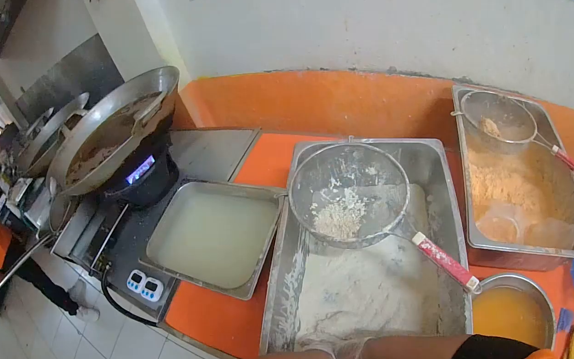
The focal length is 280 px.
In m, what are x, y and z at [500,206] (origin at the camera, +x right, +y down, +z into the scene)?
(0.467, 0.051, 0.485)

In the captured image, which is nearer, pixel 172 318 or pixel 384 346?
pixel 384 346

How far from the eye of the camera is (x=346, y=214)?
571 millimetres

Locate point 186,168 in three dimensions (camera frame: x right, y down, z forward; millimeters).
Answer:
(-353, -42, 947)

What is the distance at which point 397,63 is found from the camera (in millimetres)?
767

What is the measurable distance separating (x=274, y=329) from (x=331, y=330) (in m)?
0.122

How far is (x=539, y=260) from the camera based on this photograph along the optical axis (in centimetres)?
39.0

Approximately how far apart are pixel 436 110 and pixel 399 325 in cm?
71.1

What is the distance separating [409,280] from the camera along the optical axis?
0.513 metres

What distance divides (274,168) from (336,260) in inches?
14.05

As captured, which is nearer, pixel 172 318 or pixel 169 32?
pixel 172 318

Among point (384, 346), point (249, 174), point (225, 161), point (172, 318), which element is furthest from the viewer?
point (225, 161)

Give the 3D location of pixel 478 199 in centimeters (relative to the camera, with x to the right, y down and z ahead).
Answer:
(48.0, 4.5, 58.8)

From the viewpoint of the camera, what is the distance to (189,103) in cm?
121.1

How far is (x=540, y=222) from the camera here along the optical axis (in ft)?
1.576

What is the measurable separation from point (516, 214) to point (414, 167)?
0.914 feet

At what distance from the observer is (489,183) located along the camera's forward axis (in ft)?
1.943

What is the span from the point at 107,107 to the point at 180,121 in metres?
0.345

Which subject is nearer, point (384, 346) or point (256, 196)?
point (384, 346)

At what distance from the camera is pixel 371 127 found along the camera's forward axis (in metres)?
1.001

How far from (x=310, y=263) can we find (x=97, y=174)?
0.541 meters

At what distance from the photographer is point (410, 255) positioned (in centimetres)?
55.3

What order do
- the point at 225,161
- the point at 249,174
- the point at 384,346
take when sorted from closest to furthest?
the point at 384,346, the point at 249,174, the point at 225,161
